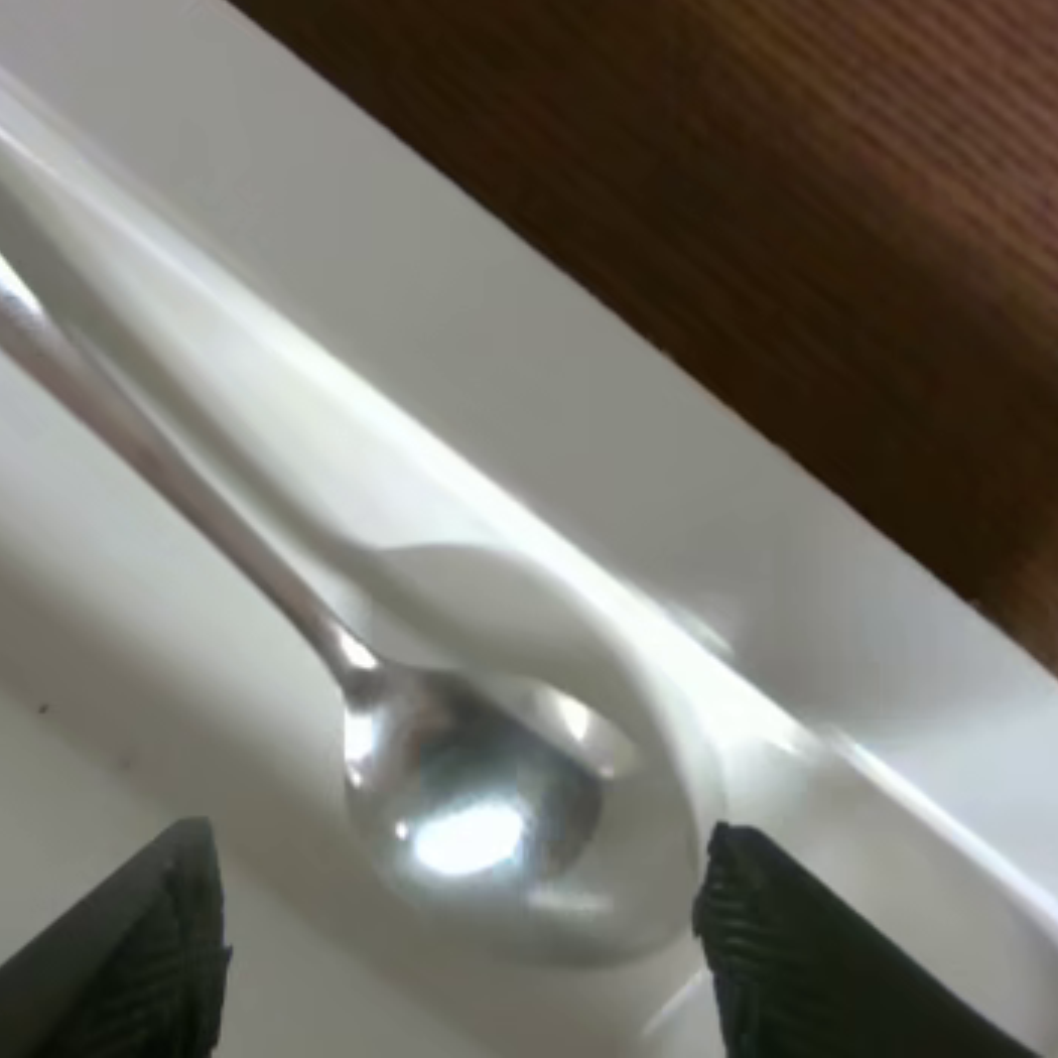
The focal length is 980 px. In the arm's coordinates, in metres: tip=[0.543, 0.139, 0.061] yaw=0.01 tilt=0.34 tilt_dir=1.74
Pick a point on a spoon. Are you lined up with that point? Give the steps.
Spoon: pixel (506, 817)
Going straight down, the gripper lands at: (481, 700)
Gap right in the image ~ 0.004 m
Gap up in the image ~ -0.020 m
Image right, in the arm's axes = (cos(yaw), sin(yaw)) = (cos(0.01), sin(0.01)) = (1.000, 0.010)
Image up, in the arm's axes = (-sin(yaw), cos(yaw)) = (-0.010, 1.000)
Move = gap right * image right + gap up * image up = 0.004 * (1.000, 0.010) + (-0.020) * (-0.010, 1.000) = (0.004, -0.020) m
New position = tip + move = (0.543, 0.139) + (0.004, -0.020) = (0.547, 0.119) m
Length of the move = sqrt(0.004**2 + (-0.020)**2) = 0.02040 m
Lined up (within 0.02 m)? 0.02040 >= 0.02, so no
